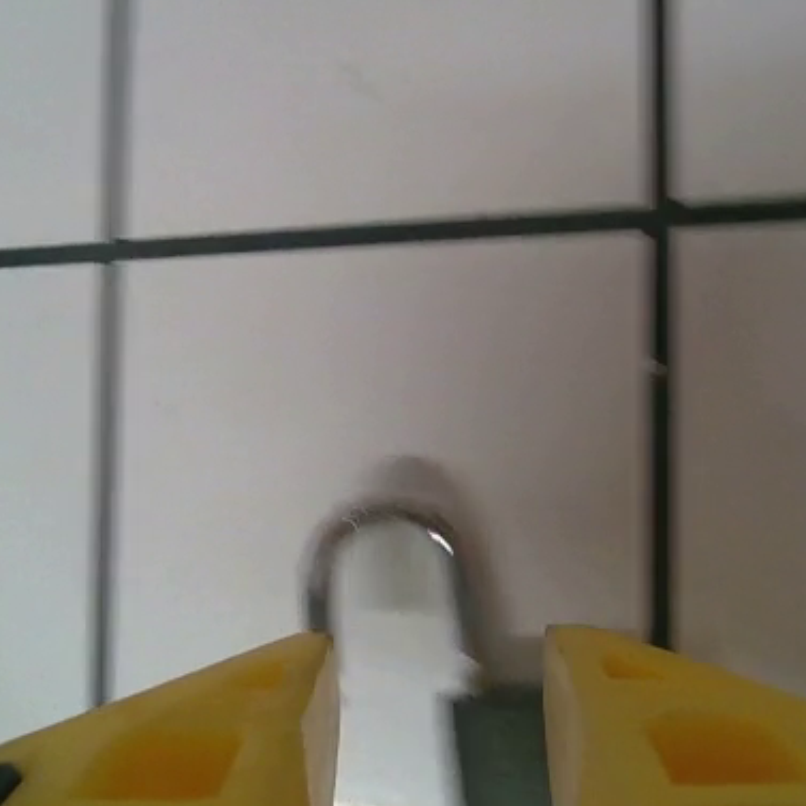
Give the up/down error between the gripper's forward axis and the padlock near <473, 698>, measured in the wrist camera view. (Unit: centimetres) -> down 3.2
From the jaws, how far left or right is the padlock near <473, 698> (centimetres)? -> right 0.6
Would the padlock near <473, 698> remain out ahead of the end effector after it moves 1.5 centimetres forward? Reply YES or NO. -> YES
